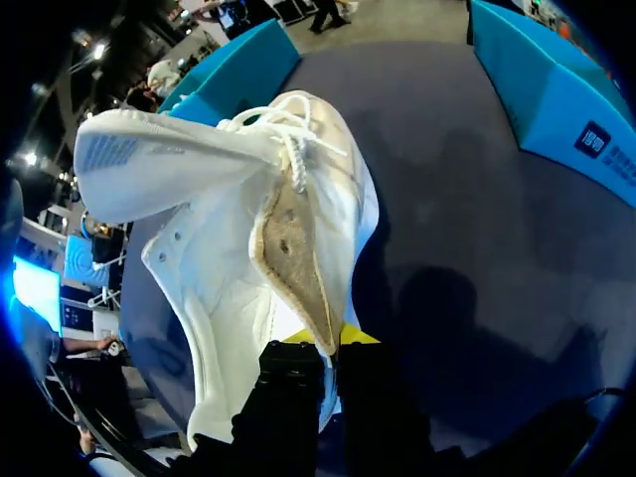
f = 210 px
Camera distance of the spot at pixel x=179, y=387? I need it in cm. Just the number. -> 25.4
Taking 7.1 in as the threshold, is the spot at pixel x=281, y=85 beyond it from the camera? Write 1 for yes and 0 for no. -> 1
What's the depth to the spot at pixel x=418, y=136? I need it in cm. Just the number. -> 21.1
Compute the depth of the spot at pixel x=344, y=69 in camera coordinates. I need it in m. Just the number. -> 0.292
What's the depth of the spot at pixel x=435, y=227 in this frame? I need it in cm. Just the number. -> 18.4
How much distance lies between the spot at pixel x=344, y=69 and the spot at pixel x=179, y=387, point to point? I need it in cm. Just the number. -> 69.3
